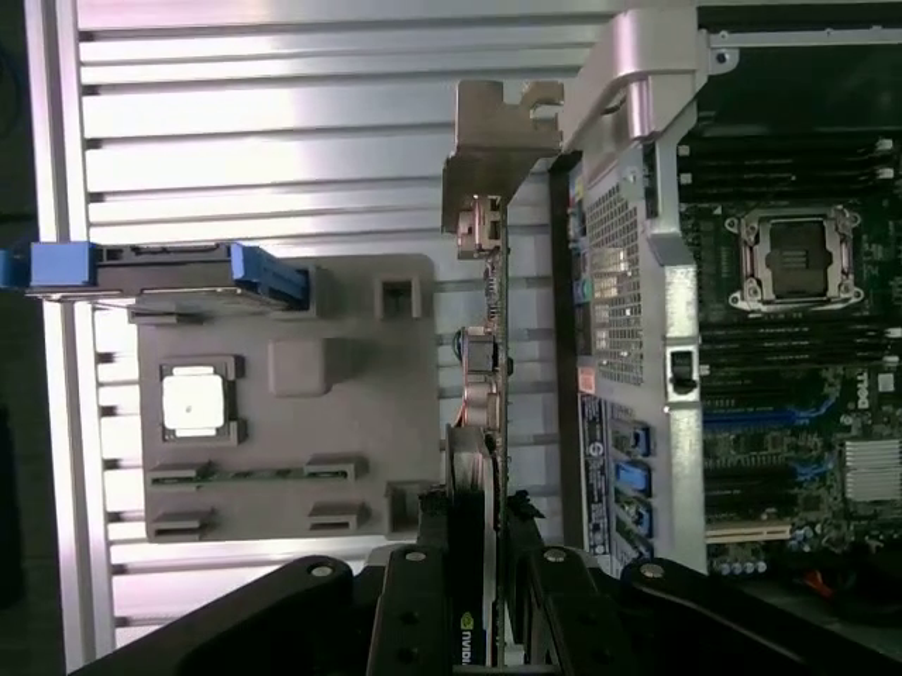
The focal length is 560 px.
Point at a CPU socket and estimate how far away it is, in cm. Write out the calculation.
Location: (794, 249)
Endpoints: (742, 262), (852, 256)
Apparent size = sqrt((852 - 742)^2 + (262 - 256)^2) = 110 px
Actual size: about 8.3 cm
Depth = focal length * actual size / apparent size = 560 * 8.3 / 110 = 42.3 cm
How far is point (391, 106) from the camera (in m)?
0.415
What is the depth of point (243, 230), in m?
0.414
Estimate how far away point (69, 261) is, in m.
0.251
